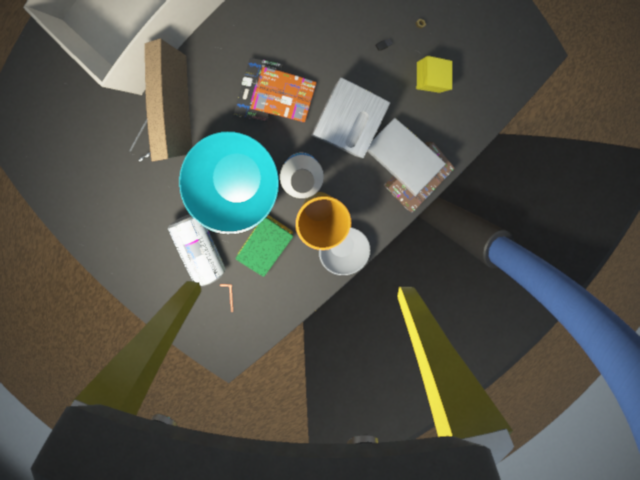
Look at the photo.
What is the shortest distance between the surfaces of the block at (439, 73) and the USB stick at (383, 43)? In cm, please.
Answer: 5.6
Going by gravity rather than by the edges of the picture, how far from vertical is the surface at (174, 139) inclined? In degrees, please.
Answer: 0
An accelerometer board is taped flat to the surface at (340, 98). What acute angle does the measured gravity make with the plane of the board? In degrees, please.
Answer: 90
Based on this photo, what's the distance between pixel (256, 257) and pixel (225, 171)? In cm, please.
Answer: 16.4
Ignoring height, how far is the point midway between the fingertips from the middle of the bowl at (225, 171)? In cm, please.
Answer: 10.9
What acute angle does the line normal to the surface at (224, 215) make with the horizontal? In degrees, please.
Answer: 31
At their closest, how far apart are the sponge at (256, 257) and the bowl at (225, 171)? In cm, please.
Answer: 1.6
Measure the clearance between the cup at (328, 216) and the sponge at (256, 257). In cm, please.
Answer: 3.4
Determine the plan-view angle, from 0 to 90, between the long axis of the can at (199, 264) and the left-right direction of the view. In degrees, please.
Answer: 73
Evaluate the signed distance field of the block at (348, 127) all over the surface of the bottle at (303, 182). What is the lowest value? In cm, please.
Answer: 3.2
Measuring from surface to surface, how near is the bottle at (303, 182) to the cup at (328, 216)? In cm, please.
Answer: 0.5
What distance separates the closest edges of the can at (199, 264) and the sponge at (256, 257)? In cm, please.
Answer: 2.7
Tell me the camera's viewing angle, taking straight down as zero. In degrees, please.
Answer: 19
